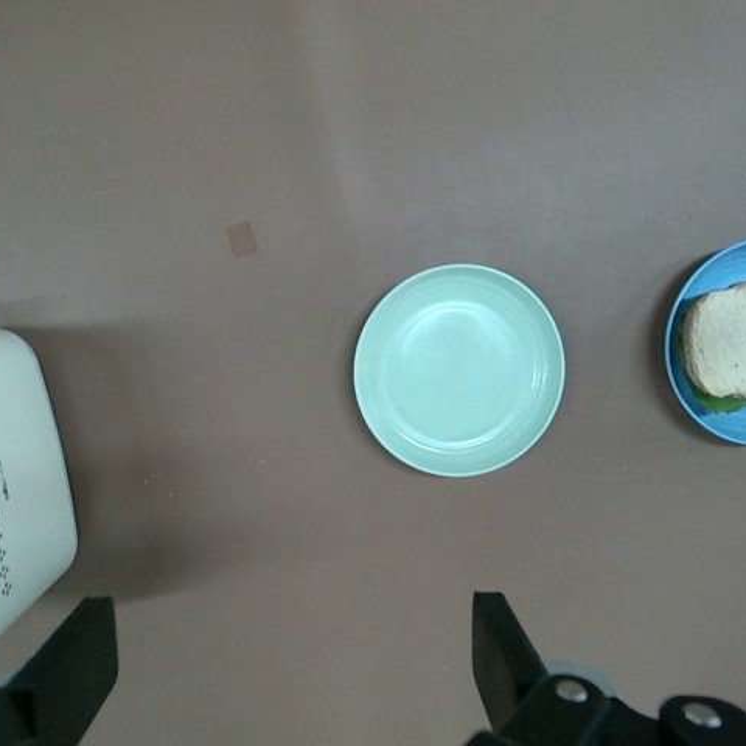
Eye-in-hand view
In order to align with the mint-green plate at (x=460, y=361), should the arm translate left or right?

It's right for the mint-green plate at (x=460, y=361).

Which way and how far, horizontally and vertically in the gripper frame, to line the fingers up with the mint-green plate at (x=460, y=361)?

It's 13.0 centimeters right and 4.3 centimeters up in the gripper's frame.

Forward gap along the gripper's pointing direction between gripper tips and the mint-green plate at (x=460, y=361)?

42.4 centimeters forward.

